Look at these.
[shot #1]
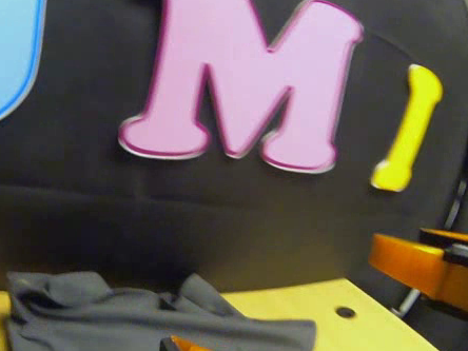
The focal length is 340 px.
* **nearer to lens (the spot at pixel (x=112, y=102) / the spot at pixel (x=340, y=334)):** the spot at pixel (x=112, y=102)
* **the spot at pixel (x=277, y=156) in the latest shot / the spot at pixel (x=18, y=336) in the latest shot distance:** 0.464 m
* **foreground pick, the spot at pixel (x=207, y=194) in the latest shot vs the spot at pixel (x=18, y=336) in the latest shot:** the spot at pixel (x=18, y=336) in the latest shot
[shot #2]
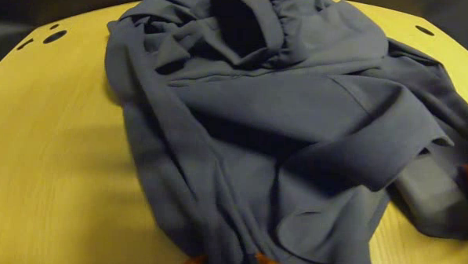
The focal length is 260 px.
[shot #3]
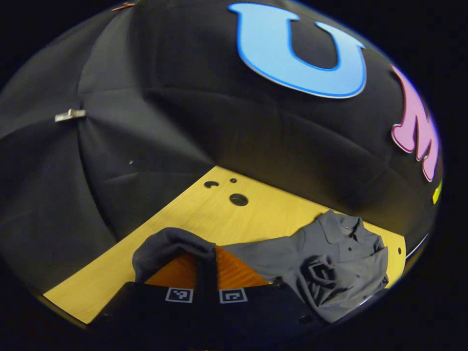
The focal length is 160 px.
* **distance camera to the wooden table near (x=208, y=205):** 0.384 m
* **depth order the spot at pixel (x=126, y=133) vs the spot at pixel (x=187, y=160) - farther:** the spot at pixel (x=187, y=160)
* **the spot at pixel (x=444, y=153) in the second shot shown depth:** 0.158 m
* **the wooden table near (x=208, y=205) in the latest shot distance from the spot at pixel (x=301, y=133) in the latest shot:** 0.303 m
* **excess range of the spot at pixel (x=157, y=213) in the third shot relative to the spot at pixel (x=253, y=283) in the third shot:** 0.237 m
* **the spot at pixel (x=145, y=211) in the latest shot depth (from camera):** 0.531 m
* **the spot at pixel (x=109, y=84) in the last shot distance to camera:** 0.288 m
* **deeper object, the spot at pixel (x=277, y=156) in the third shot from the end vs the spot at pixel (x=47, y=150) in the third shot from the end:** the spot at pixel (x=277, y=156) in the third shot from the end
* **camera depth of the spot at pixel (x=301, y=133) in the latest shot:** 0.335 m
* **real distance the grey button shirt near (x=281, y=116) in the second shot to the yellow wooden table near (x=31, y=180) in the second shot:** 0.223 m
